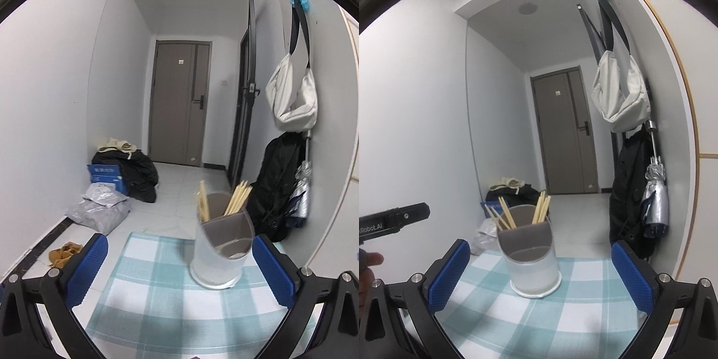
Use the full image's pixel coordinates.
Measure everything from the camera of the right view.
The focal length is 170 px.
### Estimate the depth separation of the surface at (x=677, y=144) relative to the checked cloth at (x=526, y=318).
2.0 inches

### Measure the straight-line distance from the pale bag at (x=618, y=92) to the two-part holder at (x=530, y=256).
21.1 inches

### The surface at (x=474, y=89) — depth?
56.9 inches

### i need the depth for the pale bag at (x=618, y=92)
18.0 inches

